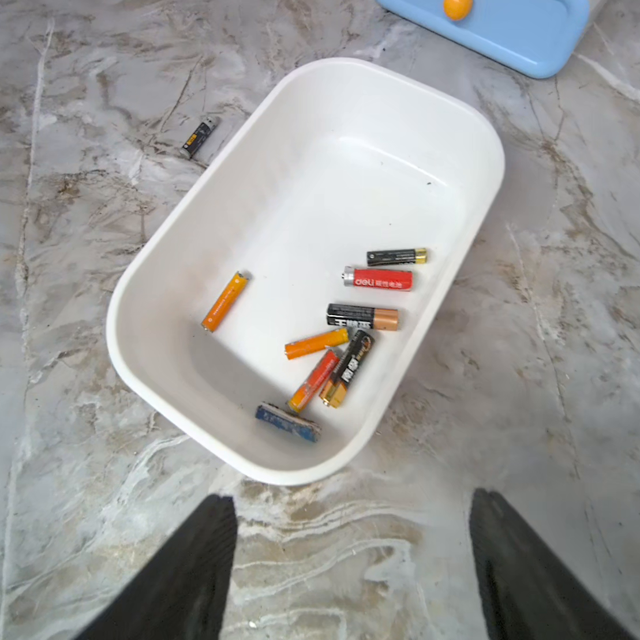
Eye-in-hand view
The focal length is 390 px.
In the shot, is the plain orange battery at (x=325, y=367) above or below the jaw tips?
above
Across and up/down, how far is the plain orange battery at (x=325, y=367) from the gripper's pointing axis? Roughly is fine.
left by 2 cm, down by 7 cm
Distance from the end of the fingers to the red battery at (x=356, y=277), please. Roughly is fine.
19 cm
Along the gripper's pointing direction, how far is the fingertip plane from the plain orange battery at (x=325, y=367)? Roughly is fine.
14 cm
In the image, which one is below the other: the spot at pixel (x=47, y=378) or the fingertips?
the fingertips
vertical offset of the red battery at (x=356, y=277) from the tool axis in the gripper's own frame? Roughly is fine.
down by 3 cm
